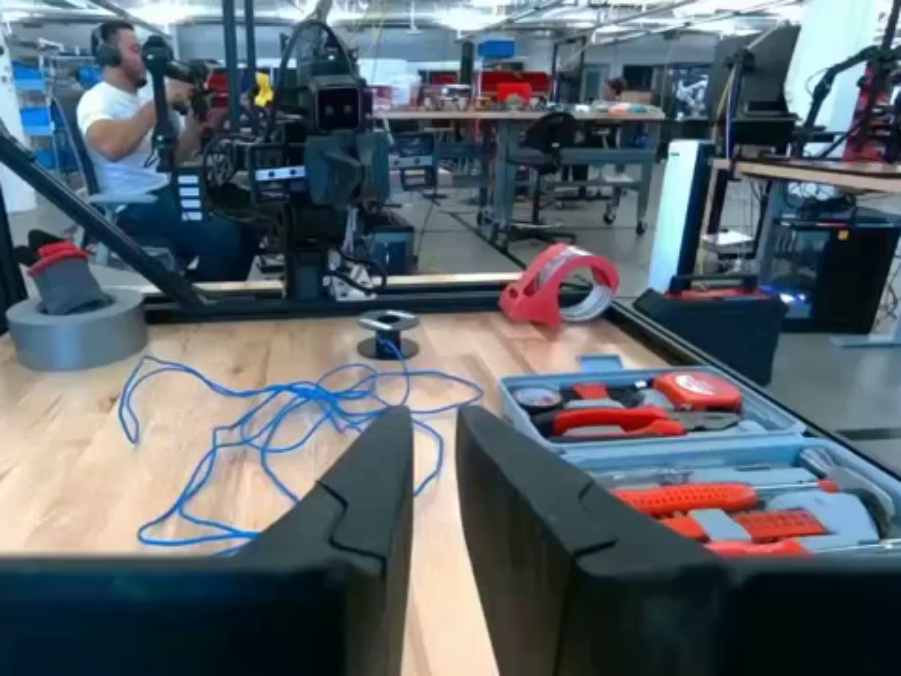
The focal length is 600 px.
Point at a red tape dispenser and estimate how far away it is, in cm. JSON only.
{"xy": [532, 293], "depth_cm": 73.4}
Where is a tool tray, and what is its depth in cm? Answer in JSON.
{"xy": [764, 423], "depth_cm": 45.8}
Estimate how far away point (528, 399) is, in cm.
50.1
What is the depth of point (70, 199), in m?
0.700
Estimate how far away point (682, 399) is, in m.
0.486
